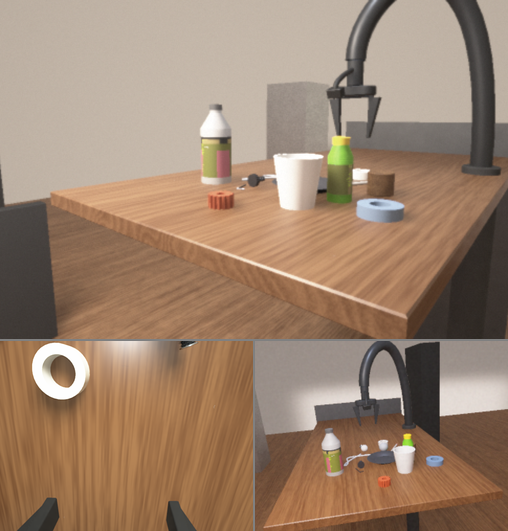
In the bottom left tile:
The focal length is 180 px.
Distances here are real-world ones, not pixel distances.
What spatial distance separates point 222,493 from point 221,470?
35 mm

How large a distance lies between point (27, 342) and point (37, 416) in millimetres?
75

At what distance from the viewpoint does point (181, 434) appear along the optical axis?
0.685 ft

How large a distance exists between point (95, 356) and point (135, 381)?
0.05 m

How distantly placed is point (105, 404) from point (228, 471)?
6.62 inches

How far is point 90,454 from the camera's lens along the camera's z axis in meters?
0.22

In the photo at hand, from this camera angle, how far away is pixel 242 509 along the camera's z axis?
24.3cm

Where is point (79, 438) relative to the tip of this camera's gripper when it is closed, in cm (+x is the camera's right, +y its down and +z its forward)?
(-4.6, -4.9, 8.5)

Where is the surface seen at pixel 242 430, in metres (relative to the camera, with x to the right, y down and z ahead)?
(0.130, -0.006, 0.205)

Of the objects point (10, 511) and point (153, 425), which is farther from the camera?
point (10, 511)

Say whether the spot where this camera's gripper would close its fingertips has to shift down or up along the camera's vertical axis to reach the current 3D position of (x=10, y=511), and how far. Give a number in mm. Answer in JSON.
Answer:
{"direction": "down", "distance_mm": 54}

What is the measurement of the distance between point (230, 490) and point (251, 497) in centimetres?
2.9

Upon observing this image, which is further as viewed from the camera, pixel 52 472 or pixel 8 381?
pixel 52 472

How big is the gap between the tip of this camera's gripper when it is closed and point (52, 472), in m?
0.13

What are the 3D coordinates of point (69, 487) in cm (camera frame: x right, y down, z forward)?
(-7.4, 6.8, 24.0)

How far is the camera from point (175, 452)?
217mm

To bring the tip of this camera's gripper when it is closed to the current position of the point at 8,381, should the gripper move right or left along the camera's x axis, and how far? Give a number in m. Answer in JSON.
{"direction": "left", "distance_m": 0.115}

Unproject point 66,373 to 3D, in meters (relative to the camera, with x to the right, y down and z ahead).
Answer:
(-0.062, -0.064, 0.189)

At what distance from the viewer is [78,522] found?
26.0 centimetres

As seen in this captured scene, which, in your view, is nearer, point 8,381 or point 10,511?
point 8,381

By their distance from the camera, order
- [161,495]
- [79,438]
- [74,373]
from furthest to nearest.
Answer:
[161,495] > [79,438] > [74,373]

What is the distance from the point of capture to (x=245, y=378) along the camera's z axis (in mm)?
185

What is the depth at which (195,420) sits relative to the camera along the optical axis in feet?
0.66

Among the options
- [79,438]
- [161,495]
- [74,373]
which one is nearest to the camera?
[74,373]

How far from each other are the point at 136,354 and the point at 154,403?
0.171ft

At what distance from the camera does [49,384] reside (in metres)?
0.18

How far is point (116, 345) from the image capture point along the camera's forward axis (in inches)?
7.02
